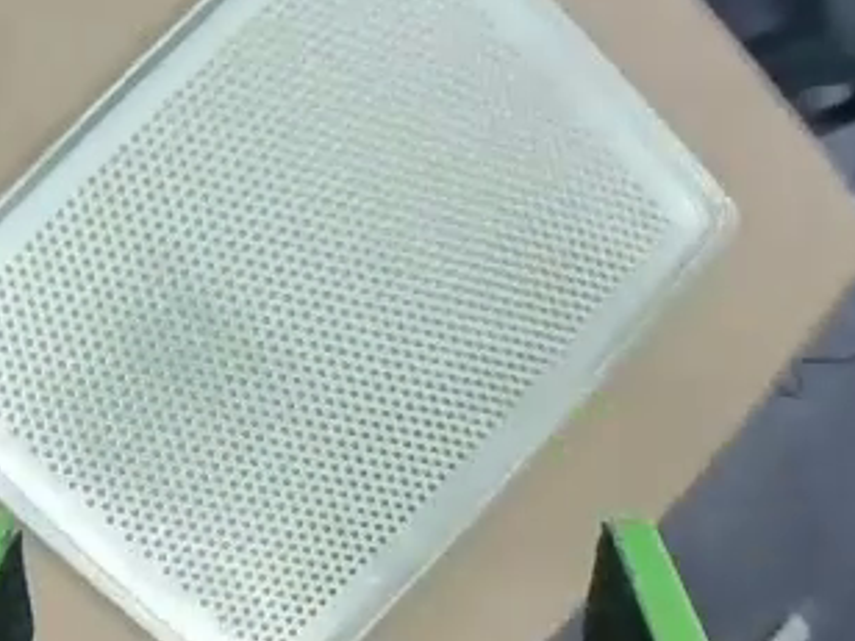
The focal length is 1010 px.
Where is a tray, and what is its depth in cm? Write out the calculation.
Position in the image: (367, 226)
Endpoints: (54, 544), (572, 26)
Apparent span = sqrt((572 - 54)^2 + (544 - 26)^2) = 733 px
True span ≈ 40.9 cm
Distance = focal length * true span / apparent span = 1010 * 40.9 / 733 = 56.4 cm
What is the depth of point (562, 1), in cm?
55.9
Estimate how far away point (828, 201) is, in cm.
58.7
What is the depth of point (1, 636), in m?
0.121
